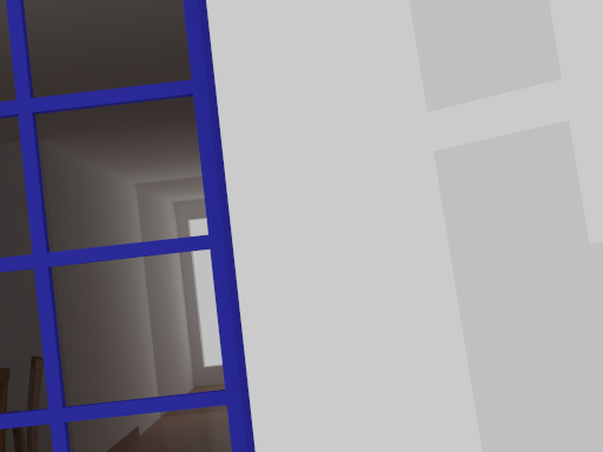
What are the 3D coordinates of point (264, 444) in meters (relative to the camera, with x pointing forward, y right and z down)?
(2.14, -0.08, 0.45)

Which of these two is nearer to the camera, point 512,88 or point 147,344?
point 512,88

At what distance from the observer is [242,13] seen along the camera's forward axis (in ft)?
7.15

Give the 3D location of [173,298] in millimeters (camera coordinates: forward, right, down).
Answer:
(12980, -1593, 904)

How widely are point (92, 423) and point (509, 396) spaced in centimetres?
628

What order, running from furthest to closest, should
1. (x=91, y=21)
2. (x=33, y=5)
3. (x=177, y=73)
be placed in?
(x=177, y=73), (x=91, y=21), (x=33, y=5)

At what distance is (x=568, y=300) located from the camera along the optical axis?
2.14 m

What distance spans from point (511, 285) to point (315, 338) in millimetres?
418

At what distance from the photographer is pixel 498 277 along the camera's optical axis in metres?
2.14

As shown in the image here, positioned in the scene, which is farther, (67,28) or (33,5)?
(67,28)

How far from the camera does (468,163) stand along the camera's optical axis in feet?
7.08

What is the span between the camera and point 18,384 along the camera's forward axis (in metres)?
7.35

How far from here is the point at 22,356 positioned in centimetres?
736

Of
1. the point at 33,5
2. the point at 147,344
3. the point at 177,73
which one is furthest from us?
the point at 147,344

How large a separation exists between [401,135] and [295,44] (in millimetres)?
291

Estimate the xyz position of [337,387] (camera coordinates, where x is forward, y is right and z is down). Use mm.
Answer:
(2141, 74, 333)

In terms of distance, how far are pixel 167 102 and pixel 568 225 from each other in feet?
15.4

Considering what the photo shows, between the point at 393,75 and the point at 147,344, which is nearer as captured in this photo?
the point at 393,75

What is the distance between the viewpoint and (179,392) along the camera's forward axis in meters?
12.6

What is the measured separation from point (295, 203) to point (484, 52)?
19.6 inches

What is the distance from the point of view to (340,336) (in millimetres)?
2145

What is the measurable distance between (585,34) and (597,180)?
0.30 m

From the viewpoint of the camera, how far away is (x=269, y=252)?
2.16 m
